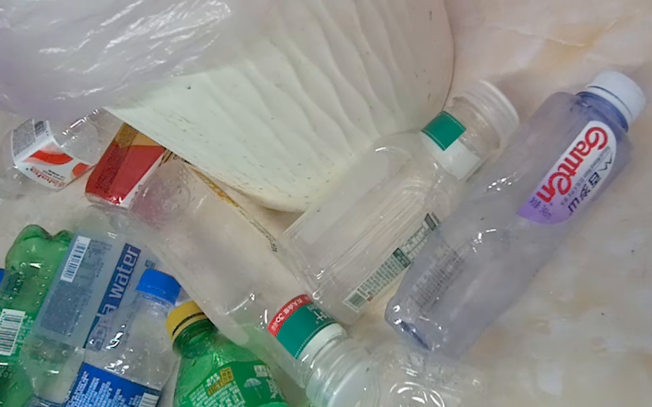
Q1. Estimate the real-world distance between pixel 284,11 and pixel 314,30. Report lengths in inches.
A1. 0.9 inches

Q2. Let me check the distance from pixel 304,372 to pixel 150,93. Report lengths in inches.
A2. 6.6 inches

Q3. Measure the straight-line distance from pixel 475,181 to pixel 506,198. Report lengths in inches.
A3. 1.1 inches

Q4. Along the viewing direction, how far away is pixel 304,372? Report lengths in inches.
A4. 11.9 inches

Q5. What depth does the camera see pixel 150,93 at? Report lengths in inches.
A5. 9.8 inches

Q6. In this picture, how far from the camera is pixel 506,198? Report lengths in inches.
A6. 11.0 inches

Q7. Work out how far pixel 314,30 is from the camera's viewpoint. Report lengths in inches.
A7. 9.5 inches

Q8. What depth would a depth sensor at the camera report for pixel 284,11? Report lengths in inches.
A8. 8.8 inches

